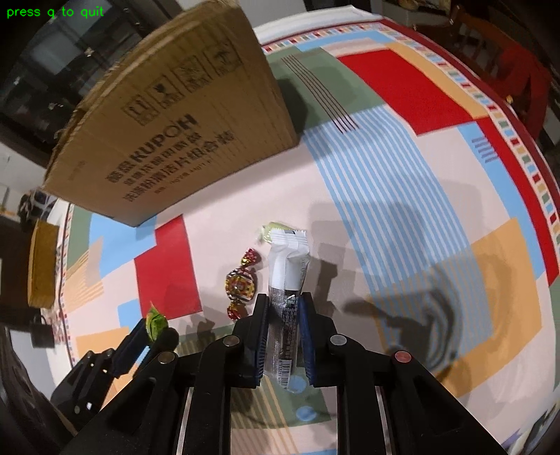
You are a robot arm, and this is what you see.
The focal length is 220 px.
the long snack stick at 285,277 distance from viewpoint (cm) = 11
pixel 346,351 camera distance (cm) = 7
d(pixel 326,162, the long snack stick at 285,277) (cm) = 12
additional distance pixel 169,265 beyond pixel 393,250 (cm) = 6
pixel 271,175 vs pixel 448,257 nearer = pixel 448,257
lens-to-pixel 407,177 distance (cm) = 16
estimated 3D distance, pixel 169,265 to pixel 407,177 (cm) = 24
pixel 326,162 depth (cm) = 18
